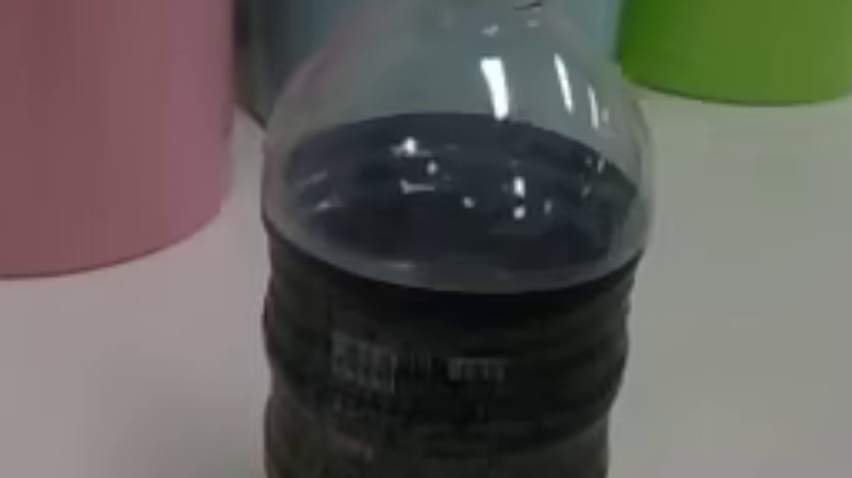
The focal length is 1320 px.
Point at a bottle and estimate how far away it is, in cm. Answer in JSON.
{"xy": [456, 225], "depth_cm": 20.7}
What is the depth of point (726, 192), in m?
0.517
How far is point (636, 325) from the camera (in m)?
0.433
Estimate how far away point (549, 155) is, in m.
0.209
